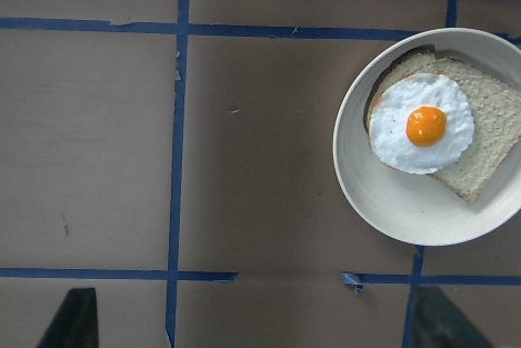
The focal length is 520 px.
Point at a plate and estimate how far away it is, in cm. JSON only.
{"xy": [412, 208], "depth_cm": 49.3}
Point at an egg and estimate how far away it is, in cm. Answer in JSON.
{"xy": [422, 127], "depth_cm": 44.7}
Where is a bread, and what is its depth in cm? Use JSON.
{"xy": [503, 112], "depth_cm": 45.9}
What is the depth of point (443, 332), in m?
0.125
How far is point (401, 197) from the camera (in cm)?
49.2
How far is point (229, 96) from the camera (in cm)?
47.3
